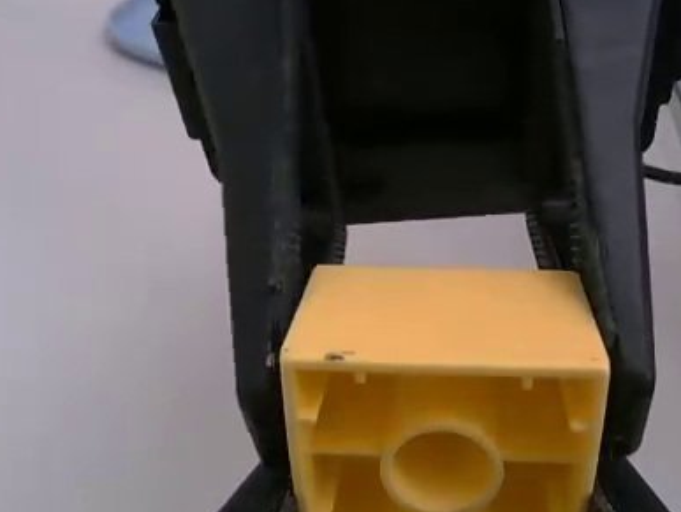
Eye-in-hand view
So is point 104,321 further from the camera than 20 cm, would you say? (yes/no)
yes
How far does point 588,29 lie from the point of view of this shot, in centimetres? Leave out the unit.
8.8
Which is further into the scene, point 504,456 or point 659,354?
point 659,354
Pick the farther one: point 208,106 or point 662,236.
point 662,236
Find the depth of point 117,261. Report lengths in centimetres. Leave out the unit.
35.6
If I drew a straight line from point 662,236 to point 208,106, how long would it be, in centimetres? Leave out the unit.
49.2
how far between point 104,321 and point 504,456
Report lengths in centimetres. Leave out the unit.
28.3
Find the real distance, not the image one, between point 588,29 and point 117,261. Report lengths in centimetres. Leave out the unit.
30.6
